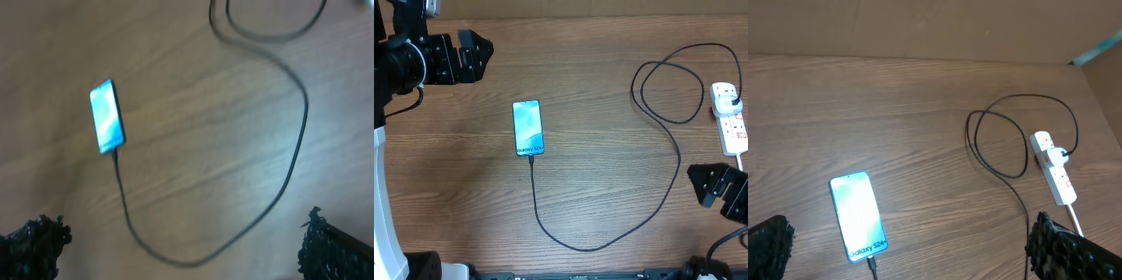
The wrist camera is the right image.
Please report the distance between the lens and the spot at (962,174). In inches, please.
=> 24.1 in
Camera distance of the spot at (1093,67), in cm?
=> 100.4 cm
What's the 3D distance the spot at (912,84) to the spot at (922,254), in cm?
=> 40.1 cm
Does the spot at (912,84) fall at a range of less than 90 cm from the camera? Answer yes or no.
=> yes
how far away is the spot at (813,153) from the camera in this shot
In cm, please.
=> 48.1 cm
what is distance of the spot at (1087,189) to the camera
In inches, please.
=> 30.9 in
